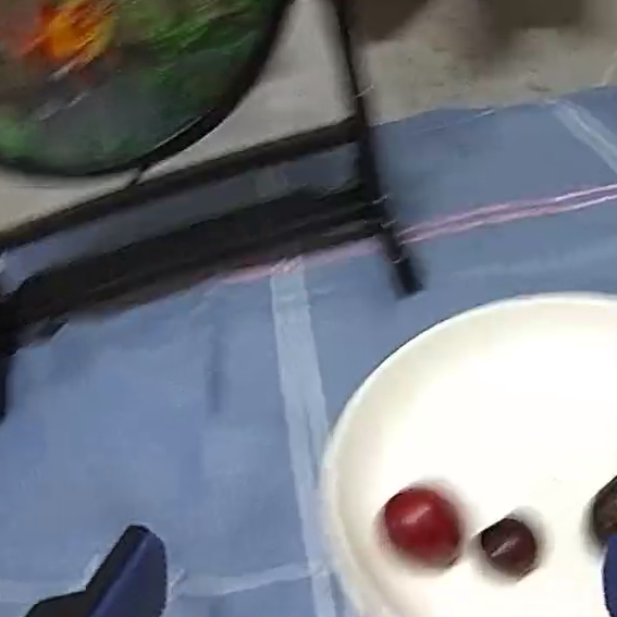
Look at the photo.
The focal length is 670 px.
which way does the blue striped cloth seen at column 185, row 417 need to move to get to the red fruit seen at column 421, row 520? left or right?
right
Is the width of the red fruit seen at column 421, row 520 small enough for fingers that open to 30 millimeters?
no
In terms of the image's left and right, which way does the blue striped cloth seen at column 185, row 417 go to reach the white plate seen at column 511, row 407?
right
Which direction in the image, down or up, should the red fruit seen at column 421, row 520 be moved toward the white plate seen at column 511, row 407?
up
